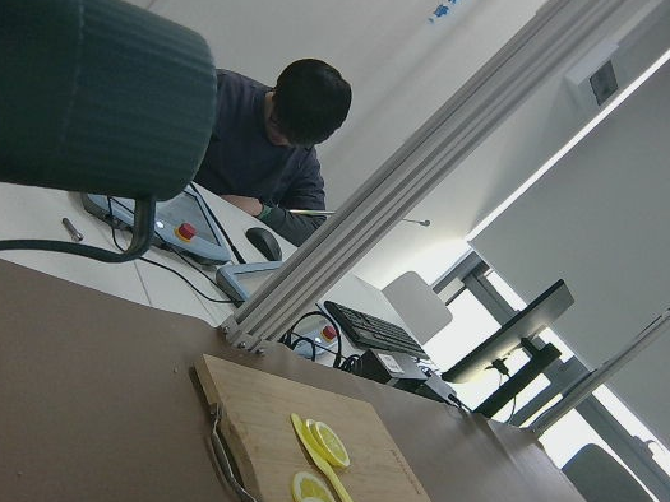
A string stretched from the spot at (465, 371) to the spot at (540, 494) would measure 306 mm.
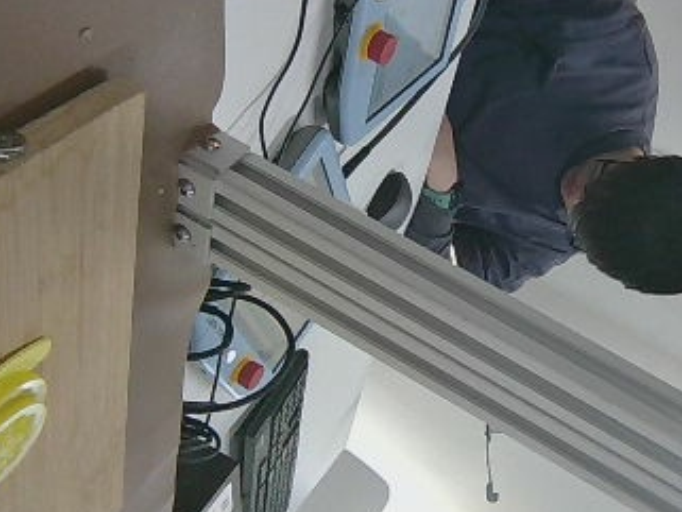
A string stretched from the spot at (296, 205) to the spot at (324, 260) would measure 31 mm.
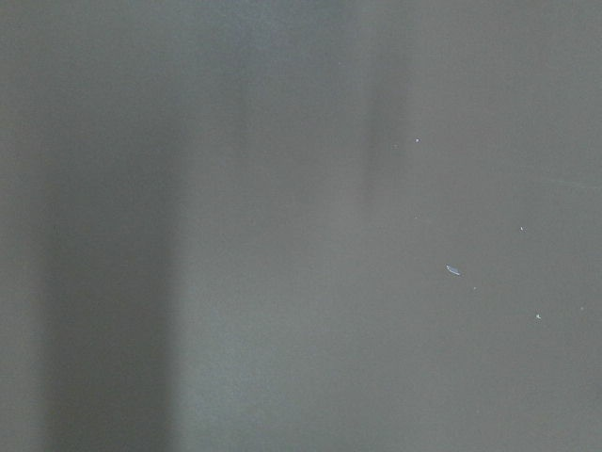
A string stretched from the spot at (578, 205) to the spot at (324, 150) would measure 229 mm.
